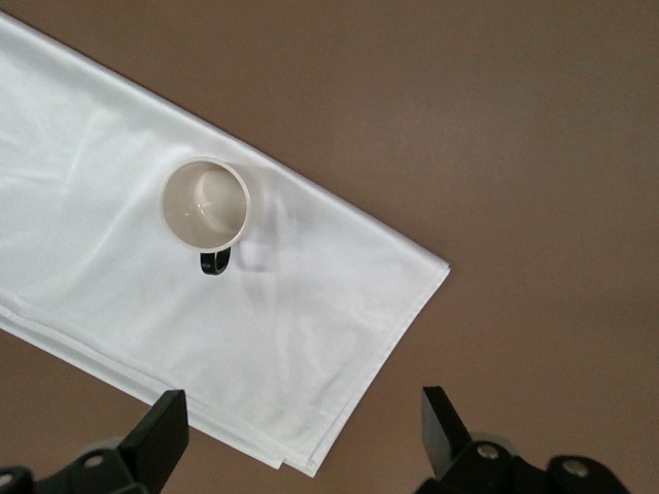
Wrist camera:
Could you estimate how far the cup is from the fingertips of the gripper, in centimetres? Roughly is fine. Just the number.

37

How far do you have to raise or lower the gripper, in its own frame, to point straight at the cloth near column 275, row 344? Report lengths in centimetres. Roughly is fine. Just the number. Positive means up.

-10

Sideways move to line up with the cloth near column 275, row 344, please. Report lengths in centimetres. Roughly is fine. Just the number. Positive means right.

-6

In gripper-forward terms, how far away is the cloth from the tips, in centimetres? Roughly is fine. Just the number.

34

